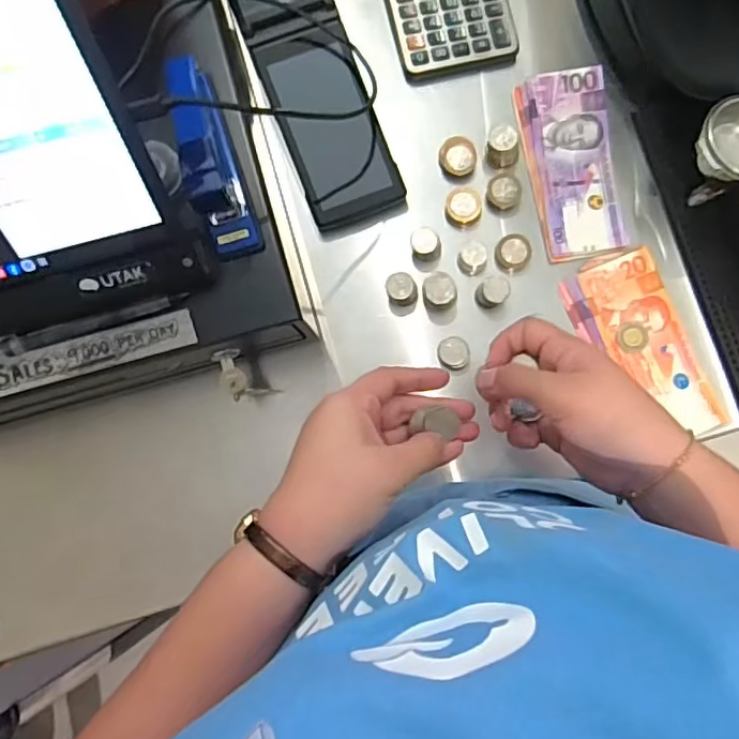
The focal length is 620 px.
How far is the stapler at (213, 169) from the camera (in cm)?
41.4
